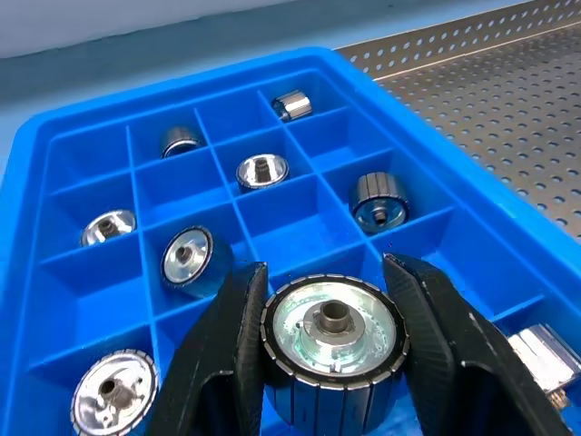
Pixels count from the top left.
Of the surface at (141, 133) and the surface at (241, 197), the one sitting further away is the surface at (141, 133).
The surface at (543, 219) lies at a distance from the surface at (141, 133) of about 244 mm.
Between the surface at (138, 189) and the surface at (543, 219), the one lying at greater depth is the surface at (138, 189).
